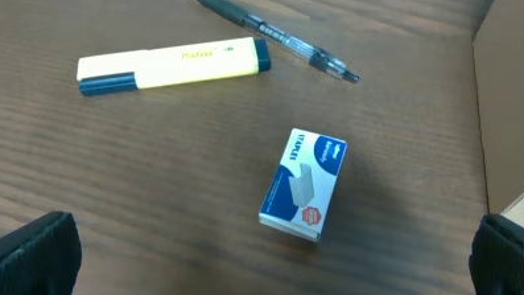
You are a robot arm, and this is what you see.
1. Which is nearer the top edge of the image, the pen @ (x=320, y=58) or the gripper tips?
the pen @ (x=320, y=58)
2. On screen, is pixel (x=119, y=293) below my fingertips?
yes
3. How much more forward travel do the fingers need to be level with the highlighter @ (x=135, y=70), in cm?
16.4
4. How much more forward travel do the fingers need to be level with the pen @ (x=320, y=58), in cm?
18.7
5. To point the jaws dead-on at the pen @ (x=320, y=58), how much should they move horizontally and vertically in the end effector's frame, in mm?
right by 31, down by 35
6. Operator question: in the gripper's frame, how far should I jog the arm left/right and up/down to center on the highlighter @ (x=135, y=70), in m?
left by 0.082, down by 0.033
